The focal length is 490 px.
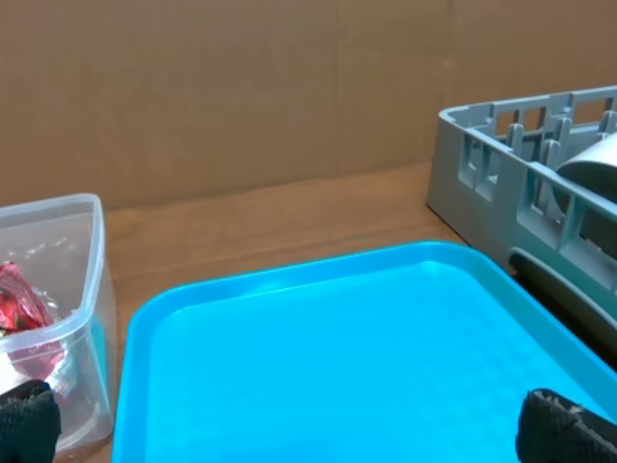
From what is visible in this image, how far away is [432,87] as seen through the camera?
62.6 centimetres

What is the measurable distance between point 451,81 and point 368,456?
499 mm

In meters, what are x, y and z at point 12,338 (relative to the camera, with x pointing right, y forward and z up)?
(-0.147, 0.233, -0.053)

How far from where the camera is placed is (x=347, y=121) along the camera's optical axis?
61.9cm

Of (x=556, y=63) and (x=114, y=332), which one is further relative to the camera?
(x=556, y=63)

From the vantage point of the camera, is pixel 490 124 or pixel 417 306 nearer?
pixel 417 306

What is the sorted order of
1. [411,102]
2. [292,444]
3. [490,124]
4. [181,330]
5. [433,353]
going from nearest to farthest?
[292,444]
[433,353]
[181,330]
[490,124]
[411,102]

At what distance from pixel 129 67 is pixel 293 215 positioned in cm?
24.5

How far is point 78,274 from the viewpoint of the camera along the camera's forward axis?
0.40 m

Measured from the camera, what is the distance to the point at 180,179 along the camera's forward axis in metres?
0.60

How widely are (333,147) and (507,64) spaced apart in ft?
0.81

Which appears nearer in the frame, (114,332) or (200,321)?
(114,332)

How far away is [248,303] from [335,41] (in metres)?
0.34

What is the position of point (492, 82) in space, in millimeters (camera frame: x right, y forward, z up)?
(239, 643, 194)

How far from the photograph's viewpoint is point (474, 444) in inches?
10.91

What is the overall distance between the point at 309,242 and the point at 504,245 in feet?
0.60

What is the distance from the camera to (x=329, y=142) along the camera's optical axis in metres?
0.63

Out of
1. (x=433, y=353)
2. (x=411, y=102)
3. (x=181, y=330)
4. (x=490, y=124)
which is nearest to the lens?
(x=433, y=353)

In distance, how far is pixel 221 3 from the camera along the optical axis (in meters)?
0.52

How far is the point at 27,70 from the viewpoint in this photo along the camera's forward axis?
1.673ft

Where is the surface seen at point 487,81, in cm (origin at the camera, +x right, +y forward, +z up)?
(23.2, 64.0, 19.5)

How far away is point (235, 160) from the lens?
60.8cm

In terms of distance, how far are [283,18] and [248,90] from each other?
0.288ft
